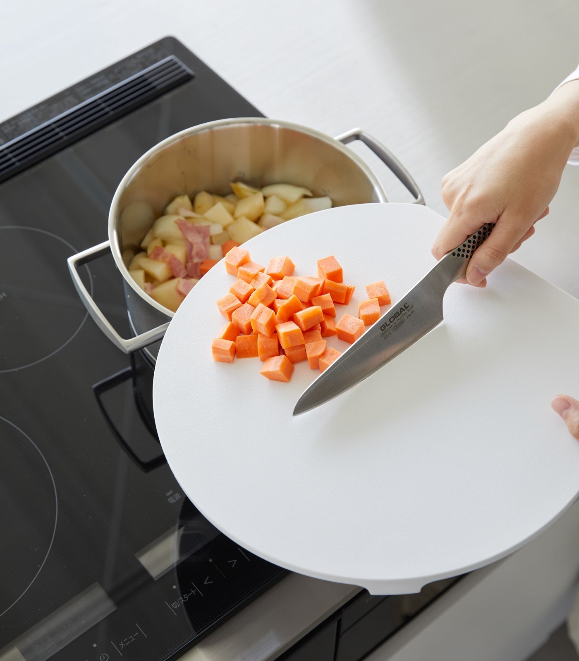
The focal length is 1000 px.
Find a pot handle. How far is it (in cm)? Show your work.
Pixel: (97, 311)
Edges: (73, 254), (138, 348)
Size in the image = √((138 - 73)² + (348 - 254)²) = 114 px
True size ≈ 8.5 cm
Depth = focal length · true size / size in the image = 1000 · 8.5 / 114 = 74.6 cm
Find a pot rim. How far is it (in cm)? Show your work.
Pixel: (204, 129)
Edges: (108, 228), (327, 135)
Size in the image = √((327 - 108)² + (228 - 135)²) = 238 px
True size ≈ 19.4 cm
Depth = focal length · true size / size in the image = 1000 · 19.4 / 238 = 81.5 cm
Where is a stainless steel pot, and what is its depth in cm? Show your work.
Pixel: (214, 173)
Edges: (71, 274), (357, 128)
Size in the image = √((357 - 71)² + (274 - 128)²) = 321 px
True size ≈ 27.5 cm
Depth = focal length · true size / size in the image = 1000 · 27.5 / 321 = 85.7 cm
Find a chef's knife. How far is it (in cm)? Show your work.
Pixel: (394, 328)
Edges: (293, 413), (494, 224)
Size in the image = √((494 - 293)² + (413 - 224)²) = 276 px
True size ≈ 19.1 cm
Depth = focal length · true size / size in the image = 1000 · 19.1 / 276 = 69.2 cm
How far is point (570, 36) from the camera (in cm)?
105.6
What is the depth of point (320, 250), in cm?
74.2
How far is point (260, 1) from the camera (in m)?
1.100
